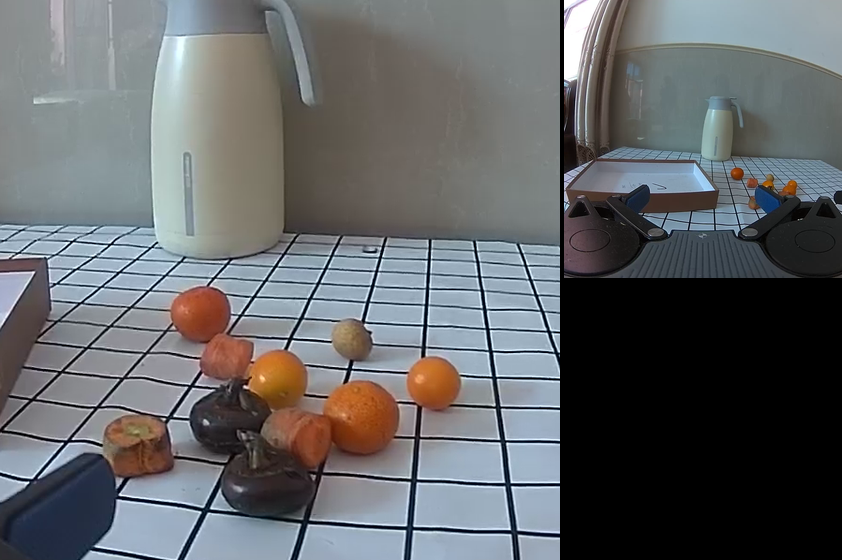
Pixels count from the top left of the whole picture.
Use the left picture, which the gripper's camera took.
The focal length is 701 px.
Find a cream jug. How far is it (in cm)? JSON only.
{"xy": [219, 120], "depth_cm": 63.6}
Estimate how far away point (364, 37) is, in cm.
72.0
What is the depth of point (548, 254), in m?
0.714
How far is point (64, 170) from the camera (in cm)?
81.3
